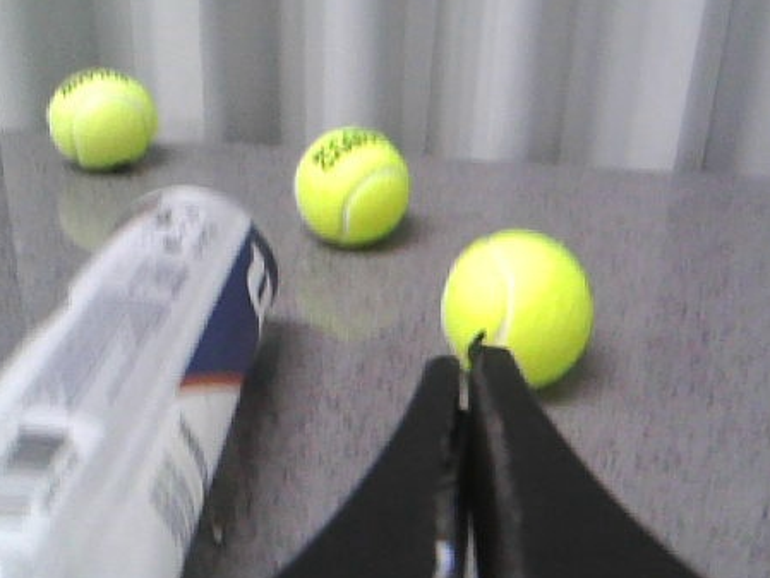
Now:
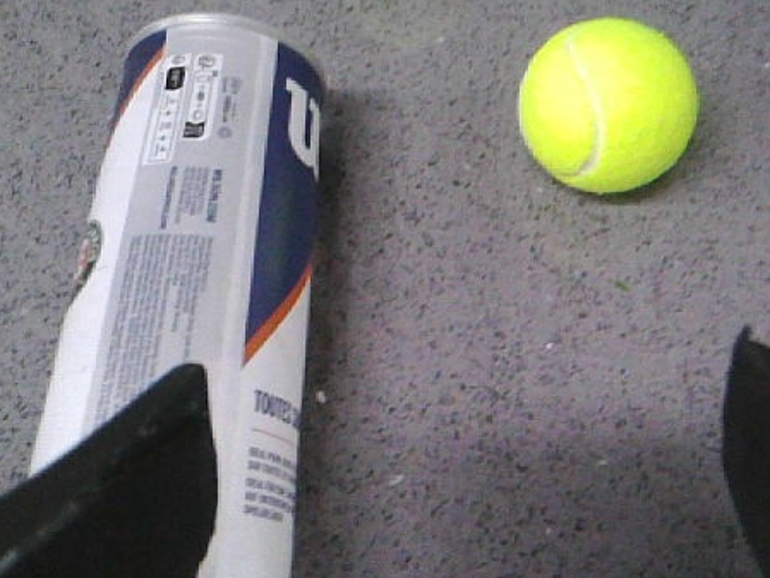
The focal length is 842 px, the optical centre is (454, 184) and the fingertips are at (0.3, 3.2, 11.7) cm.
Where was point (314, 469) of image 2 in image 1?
out of view
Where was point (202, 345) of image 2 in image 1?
[145, 368]
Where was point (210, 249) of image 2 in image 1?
[167, 315]
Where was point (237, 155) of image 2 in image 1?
[204, 267]
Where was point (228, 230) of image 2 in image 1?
[186, 307]
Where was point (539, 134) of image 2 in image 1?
[458, 318]
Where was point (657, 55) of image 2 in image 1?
[562, 257]
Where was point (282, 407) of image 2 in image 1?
[197, 452]
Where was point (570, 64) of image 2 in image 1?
[489, 254]
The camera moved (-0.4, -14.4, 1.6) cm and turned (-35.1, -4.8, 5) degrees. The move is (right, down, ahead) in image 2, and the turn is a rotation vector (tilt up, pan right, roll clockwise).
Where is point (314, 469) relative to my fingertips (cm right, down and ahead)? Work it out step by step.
Same point in image 1: out of view, so can't triangulate
Estimated depth ≈ 28.6 cm
Right of the camera = (x − centre x) × depth / focal length = (314 − 454) × 28.6 / 842 = -4.8 cm
Down from the camera = (y − centre y) × depth / focal length = (469 − 184) × 28.6 / 842 = 9.7 cm
Offset = (right, down, depth) − fingertips = (-4.8, 9.7, 28.6) − (0.3, 3.2, 11.7) = (-5.1, 6.5, 16.9) cm
Between the fingers? no
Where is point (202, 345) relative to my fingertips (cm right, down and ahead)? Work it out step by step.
Same point in image 1: (145, 368)
Lens distortion: small
Without the rotation = (145, 368) rotated by (35.1, 4.8, -5) degrees = (206, -142)
Parallax in y = -142 − 345 = -487 px
Pixels from centre = -142 − 184 = -326 px
Depth = (focal length × move down − pixels from centre × move ahead) / parallax = (842 × (-14.4) − (-326) × 1.6) / (-487) = (-12124.8 − (-521.6)) / (-487) = -11603.2 / (-487) = 23.8 cm
Right of the camera = (x − centre x) × depth / focal length = (202 − 454) × 23.8 / 842 = -7.1 cm
Down from the camera = (y − centre y) × depth / focal length = (345 − 184) × 23.8 / 842 = 4.6 cm
Offset = (right, down, depth) − fingertips = (-7.1, 4.6, 23.8) − (0.3, 3.2, 11.7) = (-7.4, 1.4, 12.1) cm
Between the fingers? no
